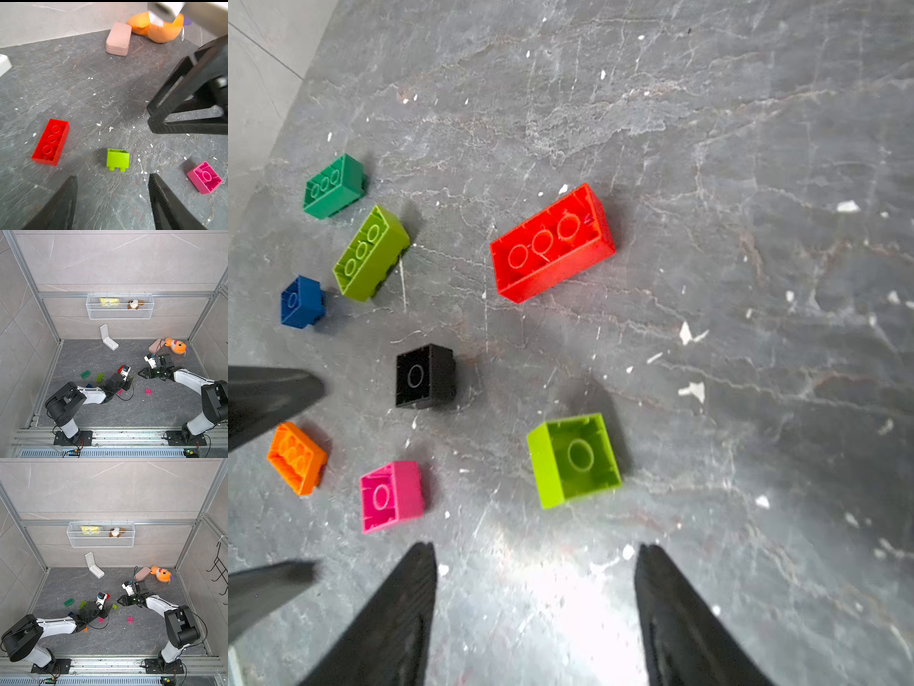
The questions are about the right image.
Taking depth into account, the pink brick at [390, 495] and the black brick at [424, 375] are 68 millimetres apart.
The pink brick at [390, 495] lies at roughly 231 millimetres from the camera.
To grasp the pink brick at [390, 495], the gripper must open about 39 millimetres.
